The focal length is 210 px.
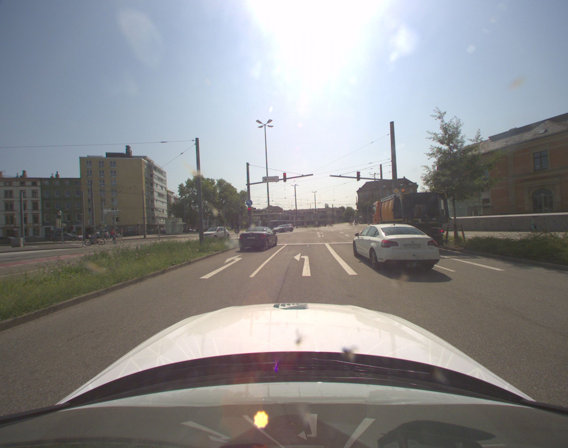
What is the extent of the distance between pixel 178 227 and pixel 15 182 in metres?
46.2

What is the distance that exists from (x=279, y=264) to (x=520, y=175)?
129 feet

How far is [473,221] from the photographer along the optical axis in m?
20.4

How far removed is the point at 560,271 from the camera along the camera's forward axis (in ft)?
19.7

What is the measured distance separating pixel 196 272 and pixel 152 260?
1.53 meters

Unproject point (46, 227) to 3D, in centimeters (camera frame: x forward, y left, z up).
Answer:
(5828, 6622, -119)

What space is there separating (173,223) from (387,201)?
5432cm

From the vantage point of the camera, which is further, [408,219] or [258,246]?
[258,246]

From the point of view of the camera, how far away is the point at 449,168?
37.4ft

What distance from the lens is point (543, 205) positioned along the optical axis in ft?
90.2

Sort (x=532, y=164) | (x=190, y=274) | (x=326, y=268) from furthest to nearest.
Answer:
(x=532, y=164), (x=326, y=268), (x=190, y=274)

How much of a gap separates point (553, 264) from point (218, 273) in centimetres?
1030

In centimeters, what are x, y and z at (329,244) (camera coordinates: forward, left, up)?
(1506, -291, -154)

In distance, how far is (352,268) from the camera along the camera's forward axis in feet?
22.7

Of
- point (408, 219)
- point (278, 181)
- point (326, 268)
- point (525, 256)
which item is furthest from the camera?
point (278, 181)

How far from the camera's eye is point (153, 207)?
6771 cm

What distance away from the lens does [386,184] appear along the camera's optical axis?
116 feet

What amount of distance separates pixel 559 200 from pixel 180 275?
41.7 metres

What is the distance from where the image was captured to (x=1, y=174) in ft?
200

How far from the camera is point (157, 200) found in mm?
69891

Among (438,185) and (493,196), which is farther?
(493,196)

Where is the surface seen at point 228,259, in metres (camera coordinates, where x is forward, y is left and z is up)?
(9.48, 2.67, -1.62)

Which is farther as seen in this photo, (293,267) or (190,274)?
(293,267)
